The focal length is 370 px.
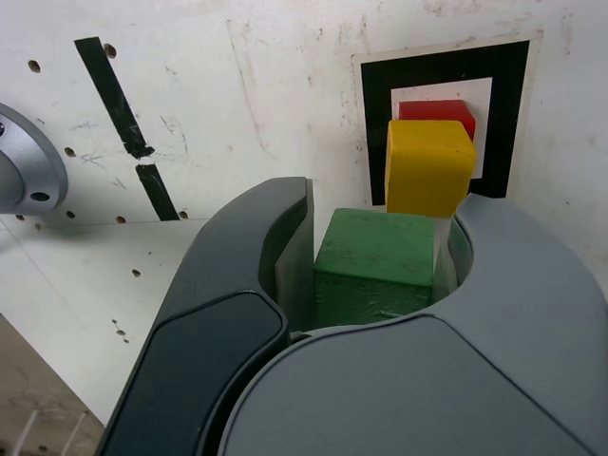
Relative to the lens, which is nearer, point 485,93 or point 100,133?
point 485,93

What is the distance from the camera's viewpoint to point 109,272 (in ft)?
1.28

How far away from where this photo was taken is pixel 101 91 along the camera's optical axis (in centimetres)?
27.1

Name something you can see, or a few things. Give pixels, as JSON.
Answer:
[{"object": "cube", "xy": [378, 260]}]

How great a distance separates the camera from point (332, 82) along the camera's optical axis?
0.802 feet

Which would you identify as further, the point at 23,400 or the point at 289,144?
the point at 23,400

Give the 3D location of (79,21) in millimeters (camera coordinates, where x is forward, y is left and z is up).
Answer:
(244, 147, 138)

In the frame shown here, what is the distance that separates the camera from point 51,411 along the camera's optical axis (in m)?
2.25

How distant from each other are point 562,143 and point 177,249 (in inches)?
12.73

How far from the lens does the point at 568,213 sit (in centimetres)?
27.4

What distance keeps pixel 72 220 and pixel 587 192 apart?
0.43 m

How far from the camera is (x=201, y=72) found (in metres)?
0.25

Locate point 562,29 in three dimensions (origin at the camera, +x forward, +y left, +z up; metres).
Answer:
(0.209, -0.149, 0.113)

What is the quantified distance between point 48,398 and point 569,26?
2.76m

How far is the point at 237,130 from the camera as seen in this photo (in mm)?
274

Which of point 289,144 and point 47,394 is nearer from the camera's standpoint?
point 289,144

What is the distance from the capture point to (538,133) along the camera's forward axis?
0.24m

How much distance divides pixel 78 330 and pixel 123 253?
17.4cm
